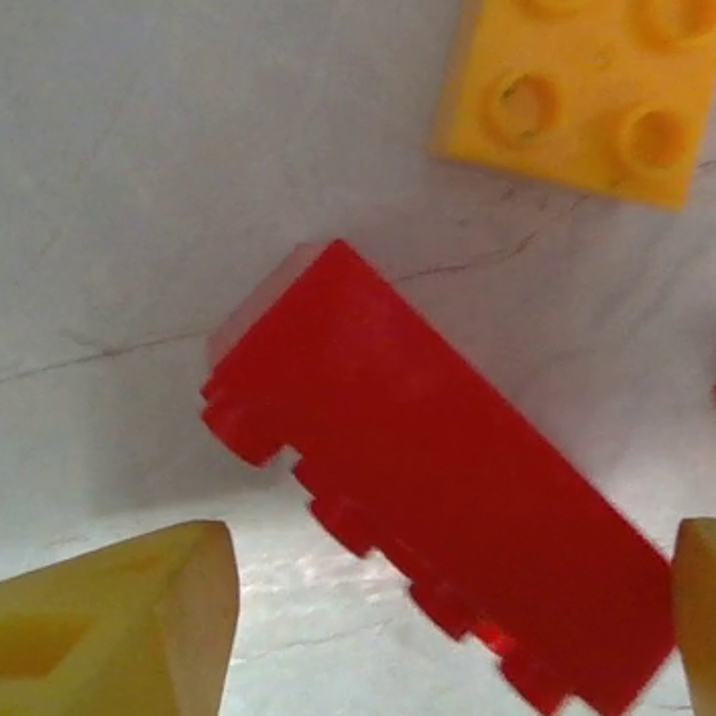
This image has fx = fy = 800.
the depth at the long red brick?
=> 87 millimetres
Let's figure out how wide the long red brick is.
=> 22 millimetres
